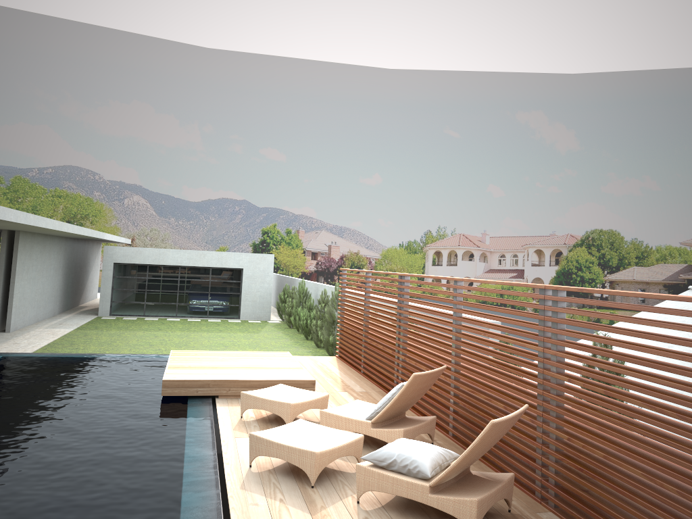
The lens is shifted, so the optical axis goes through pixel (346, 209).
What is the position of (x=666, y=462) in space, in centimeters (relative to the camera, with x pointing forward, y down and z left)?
(368, 156, -198)

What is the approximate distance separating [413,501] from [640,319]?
7.42 feet

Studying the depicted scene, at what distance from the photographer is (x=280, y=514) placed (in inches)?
171

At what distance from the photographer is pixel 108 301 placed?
23.7 meters

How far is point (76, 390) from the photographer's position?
7.89 m

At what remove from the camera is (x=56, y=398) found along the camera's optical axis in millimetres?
7430

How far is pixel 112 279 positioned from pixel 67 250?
2.35 meters

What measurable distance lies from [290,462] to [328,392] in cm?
353

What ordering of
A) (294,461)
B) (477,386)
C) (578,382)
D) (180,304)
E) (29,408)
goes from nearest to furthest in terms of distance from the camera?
1. (578,382)
2. (294,461)
3. (477,386)
4. (29,408)
5. (180,304)

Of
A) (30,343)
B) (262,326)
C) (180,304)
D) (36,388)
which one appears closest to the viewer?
(36,388)

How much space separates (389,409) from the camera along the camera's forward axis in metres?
5.86

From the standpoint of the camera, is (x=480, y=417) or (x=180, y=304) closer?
(x=480, y=417)

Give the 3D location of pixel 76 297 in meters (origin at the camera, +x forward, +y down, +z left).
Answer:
(26.84, 3.94, 12.10)

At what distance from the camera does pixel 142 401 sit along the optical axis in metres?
7.48

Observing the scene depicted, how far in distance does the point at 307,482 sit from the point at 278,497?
0.40 metres

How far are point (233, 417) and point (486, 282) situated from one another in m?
3.32

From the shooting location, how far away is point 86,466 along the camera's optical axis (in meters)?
5.13

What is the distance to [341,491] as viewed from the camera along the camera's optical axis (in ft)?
15.8

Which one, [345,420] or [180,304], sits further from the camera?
[180,304]

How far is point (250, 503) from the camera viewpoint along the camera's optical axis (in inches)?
178

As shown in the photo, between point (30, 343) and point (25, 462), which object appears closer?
point (25, 462)

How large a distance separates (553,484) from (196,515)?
2.71 meters

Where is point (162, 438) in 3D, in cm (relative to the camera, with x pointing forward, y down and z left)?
(600, 231, 184)
